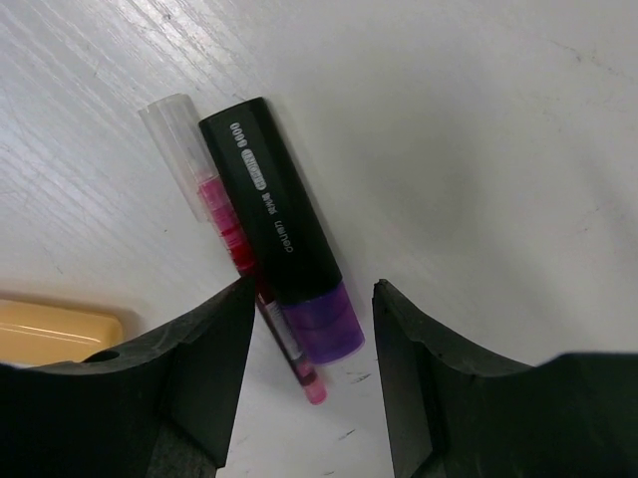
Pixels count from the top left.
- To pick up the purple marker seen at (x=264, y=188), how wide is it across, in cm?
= 2.5
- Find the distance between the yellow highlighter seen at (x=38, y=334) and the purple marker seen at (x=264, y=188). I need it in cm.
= 10.0
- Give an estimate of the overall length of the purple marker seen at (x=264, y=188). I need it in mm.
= 104
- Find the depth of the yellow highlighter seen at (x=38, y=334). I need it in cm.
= 14.2
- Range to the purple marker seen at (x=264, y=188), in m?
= 0.131
